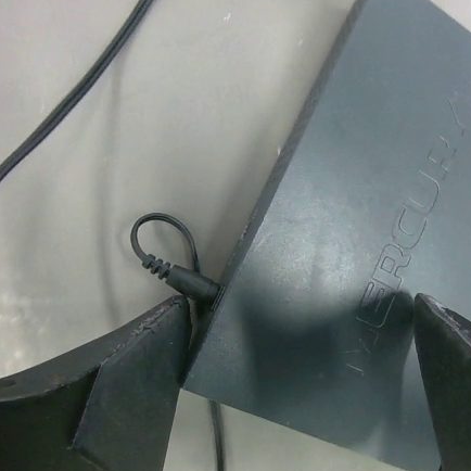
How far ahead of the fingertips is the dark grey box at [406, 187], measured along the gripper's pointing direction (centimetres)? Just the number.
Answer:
3.4
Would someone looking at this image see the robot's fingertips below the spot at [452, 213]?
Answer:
yes
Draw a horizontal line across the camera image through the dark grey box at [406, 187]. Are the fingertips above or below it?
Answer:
below
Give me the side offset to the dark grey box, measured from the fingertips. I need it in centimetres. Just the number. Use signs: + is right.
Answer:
3.7
